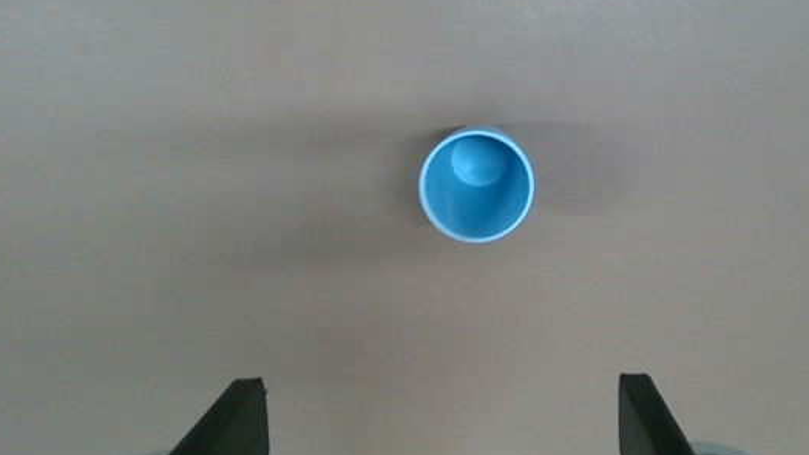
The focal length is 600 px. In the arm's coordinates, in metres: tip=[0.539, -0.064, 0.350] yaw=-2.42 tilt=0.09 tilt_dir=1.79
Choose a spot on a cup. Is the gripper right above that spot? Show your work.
Cup: pixel (476, 175)
Going straight down, the gripper lands at: (482, 163)
Offset right in the image ~ -0.005 m
Offset up in the image ~ -0.010 m
Image right, in the arm's axes = (cos(yaw), sin(yaw)) = (cos(-2.42), sin(-2.42)) = (-0.751, -0.661)
Image up, in the arm's axes = (-sin(yaw), cos(yaw)) = (0.661, -0.751)
Move = offset right * image right + offset up * image up = -0.005 * (-0.751, -0.661) + (-0.010) * (0.661, -0.751) = (-0.003, 0.011) m
Goal = tip + move = (0.539, -0.064) + (-0.003, 0.011) = (0.536, -0.053) m
Distance to move = sqrt((-0.003)**2 + 0.011**2) = 0.011 m
Lined up (within 0.02 m)? 0.011 < 0.02, so yes
